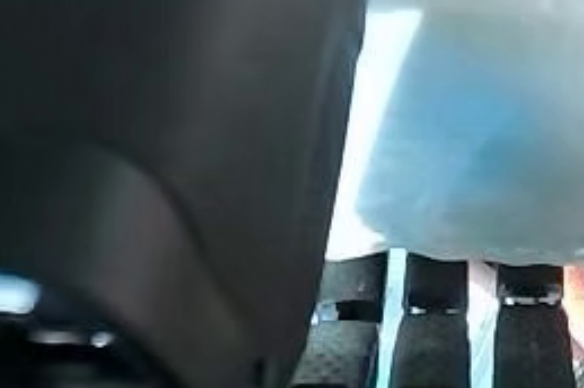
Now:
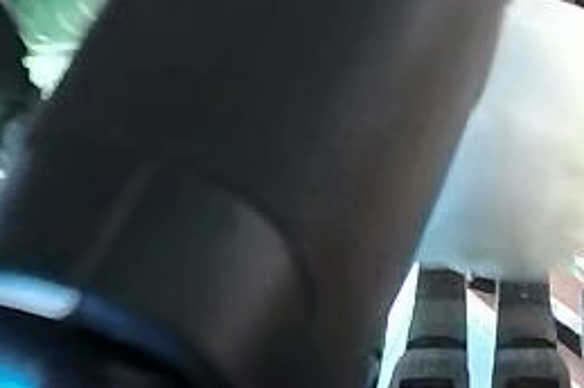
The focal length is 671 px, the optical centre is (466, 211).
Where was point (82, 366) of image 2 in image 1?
on the gripper
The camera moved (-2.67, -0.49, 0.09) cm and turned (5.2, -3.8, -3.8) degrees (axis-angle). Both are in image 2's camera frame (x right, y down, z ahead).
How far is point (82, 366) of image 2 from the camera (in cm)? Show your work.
Same point in image 1: it moves with the camera, so can't triangulate
Depth ≈ 5.2 cm
